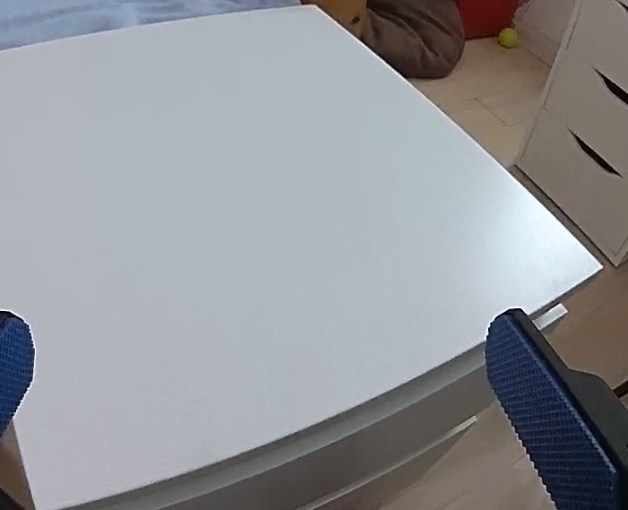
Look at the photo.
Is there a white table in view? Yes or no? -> Yes
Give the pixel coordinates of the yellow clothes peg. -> Not in the image
